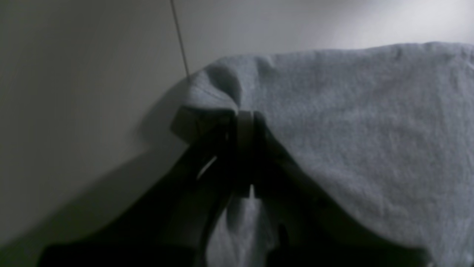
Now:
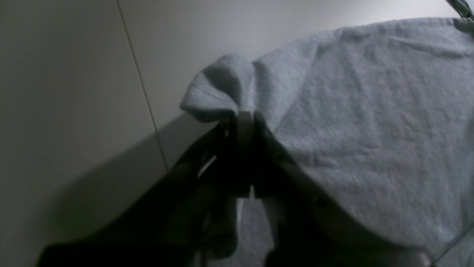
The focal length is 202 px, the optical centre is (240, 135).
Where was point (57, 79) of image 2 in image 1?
[46, 66]
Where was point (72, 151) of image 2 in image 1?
[72, 182]
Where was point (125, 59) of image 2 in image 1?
[155, 44]
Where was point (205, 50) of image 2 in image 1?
[269, 46]
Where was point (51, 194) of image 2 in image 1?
[41, 244]
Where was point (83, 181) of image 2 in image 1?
[89, 226]
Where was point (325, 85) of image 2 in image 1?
[404, 111]
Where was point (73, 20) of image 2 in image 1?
out of view
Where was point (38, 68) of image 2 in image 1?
[14, 43]
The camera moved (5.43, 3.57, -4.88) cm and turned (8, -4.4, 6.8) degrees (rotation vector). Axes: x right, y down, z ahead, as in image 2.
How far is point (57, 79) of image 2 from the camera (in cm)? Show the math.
In image 1: (46, 66)
Lens distortion: small
With the camera's turn undone = (46, 66) rotated by (-8, 4.4, -6.8) degrees = (74, 120)
Shift in y = 120 - 79 = 41 px
Pixels from centre = 120 - 135 = -15 px
Depth = (focal length · move down - pixels from centre · move ahead) / shift = (202 · 3.57 - (-15) · (-4.88)) / 41 = (721.14 - 73.2) / 41 = 647.94 / 41 = 15.8 cm
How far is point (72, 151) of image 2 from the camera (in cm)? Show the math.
In image 1: (72, 182)
Lens distortion: small
With the camera's turn undone = (72, 182) rotated by (-8, 4.4, -6.8) degrees = (98, 228)
Shift in y = 228 - 151 = 77 px
Pixels from centre = 228 - 135 = 93 px
Depth = (focal length · move down - pixels from centre · move ahead) / shift = (202 · 3.57 - 93 · (-4.88)) / 77 = (721.14 - (-453.84)) / 77 = 1174.98 / 77 = 15.3 cm
